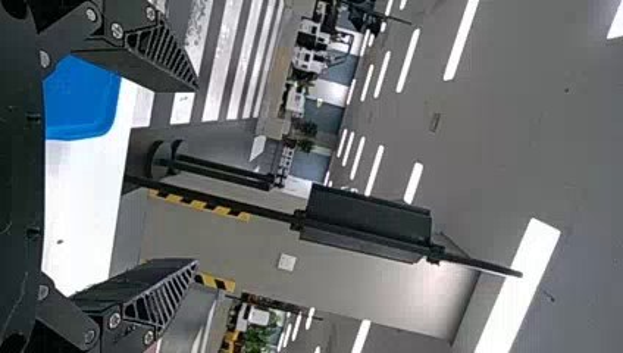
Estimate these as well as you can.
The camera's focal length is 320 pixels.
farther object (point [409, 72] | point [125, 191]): Point [409, 72]
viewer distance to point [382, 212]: 1.78 m
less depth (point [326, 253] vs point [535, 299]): Point [535, 299]
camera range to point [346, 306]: 2.57 m
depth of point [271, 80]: 6.75 m
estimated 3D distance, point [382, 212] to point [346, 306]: 1.18 m
